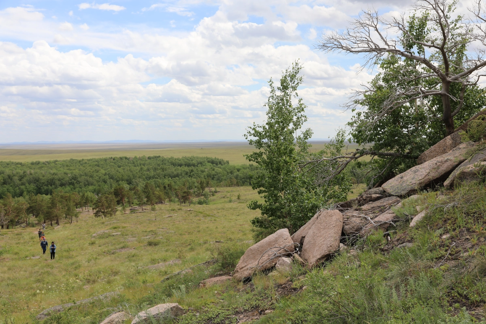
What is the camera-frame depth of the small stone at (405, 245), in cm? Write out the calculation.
Opposite edges: (397, 246), (412, 244)
True span across the view: about 36.0 cm
Apparent span = sqrt((412 - 397)^2 + (246 - 244)^2) = 15 px
Focal length: about 290 px
Depth = focal length * true span / apparent span = 290 * 36.0 / 15 = 696.0 cm
